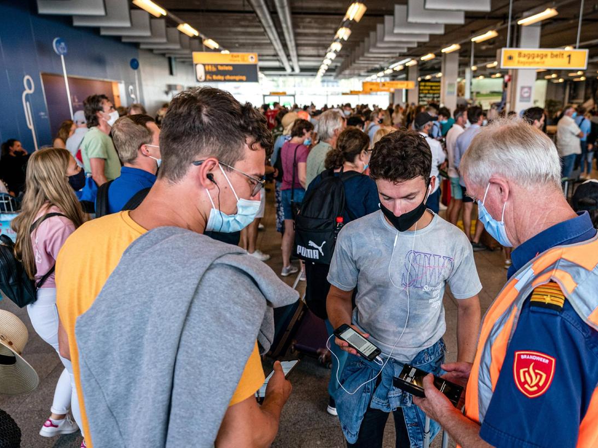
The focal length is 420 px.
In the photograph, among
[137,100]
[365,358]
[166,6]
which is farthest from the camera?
[137,100]

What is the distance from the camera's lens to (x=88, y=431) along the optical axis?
1.11 m

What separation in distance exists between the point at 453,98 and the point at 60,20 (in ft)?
48.7

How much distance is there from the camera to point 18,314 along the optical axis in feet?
14.4

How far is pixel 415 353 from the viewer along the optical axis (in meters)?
1.79

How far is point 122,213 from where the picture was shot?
112cm

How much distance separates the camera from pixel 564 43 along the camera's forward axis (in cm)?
2066

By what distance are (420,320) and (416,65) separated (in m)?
27.9

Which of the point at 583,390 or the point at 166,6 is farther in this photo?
the point at 166,6

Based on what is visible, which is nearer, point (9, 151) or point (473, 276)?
point (473, 276)

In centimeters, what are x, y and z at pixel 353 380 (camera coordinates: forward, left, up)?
(180, -24, -67)

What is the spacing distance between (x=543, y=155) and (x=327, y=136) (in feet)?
12.2

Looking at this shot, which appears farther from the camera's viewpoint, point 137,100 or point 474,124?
point 137,100

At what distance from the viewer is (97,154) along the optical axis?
14.6 feet

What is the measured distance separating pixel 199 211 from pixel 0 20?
385 inches

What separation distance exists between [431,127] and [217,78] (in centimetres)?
695

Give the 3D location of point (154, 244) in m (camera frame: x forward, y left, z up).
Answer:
(0.90, 0.30, -0.04)

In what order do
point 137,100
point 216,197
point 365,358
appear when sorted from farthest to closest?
point 137,100, point 365,358, point 216,197

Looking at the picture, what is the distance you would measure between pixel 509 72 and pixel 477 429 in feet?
46.1

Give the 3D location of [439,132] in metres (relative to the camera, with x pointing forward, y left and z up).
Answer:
(7.83, -2.66, 1.72)

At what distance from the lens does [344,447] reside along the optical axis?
2460mm

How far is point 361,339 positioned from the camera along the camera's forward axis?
1.67 m

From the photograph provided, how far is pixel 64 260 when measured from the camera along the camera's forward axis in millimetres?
1093
